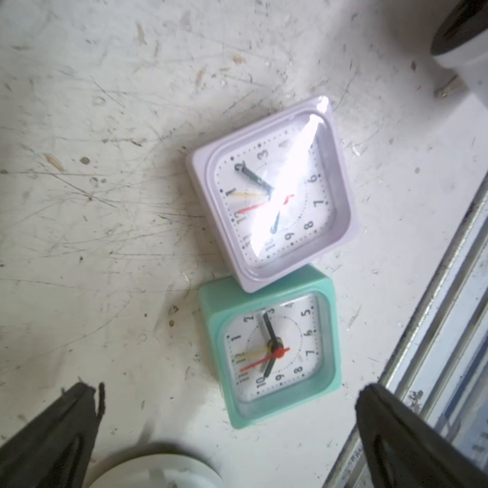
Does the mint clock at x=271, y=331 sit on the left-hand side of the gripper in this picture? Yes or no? No
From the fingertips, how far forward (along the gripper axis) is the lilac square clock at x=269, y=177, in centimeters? Around 5.3 cm
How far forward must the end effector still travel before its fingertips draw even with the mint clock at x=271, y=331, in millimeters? Around 36 mm
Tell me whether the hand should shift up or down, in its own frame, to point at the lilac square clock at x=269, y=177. Up
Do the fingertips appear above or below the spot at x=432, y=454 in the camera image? Above
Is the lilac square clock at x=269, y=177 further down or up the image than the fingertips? Up
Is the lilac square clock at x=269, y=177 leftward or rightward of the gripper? Right
